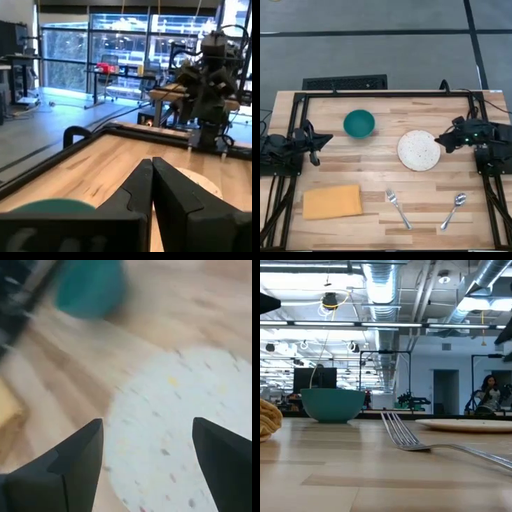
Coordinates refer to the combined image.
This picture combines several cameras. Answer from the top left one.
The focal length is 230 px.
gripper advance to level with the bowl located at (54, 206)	169 millimetres.
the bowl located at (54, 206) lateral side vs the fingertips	Left.
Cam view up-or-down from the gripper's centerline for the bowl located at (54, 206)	Down.
